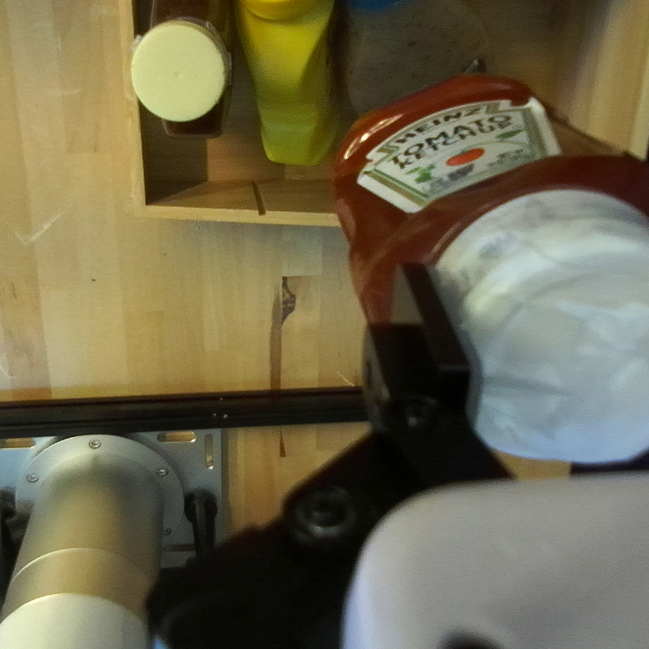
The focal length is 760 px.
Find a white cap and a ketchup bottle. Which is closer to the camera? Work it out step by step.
White cap: at (585, 303), depth ≈ 13.6 cm
Ketchup bottle: at (489, 194), depth ≈ 16.1 cm
Comparison: 13.6 < 16.1
Closer: white cap
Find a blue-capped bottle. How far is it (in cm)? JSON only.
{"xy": [416, 31], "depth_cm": 37.1}
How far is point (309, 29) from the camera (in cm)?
34.1
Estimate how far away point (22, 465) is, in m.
0.568
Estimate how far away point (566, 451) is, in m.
0.151
